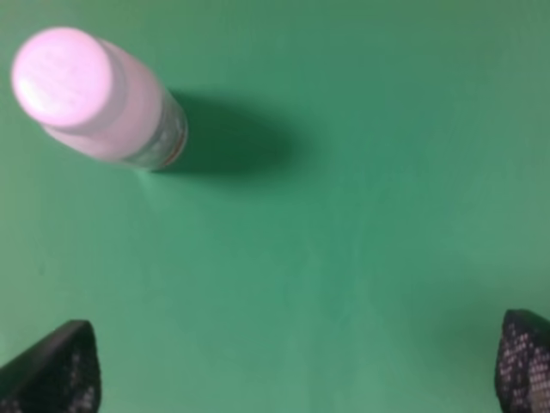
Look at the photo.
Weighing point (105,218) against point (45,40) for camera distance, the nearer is point (45,40).
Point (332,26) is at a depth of 0.352 meters.
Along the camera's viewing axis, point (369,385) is 0.352 meters out.
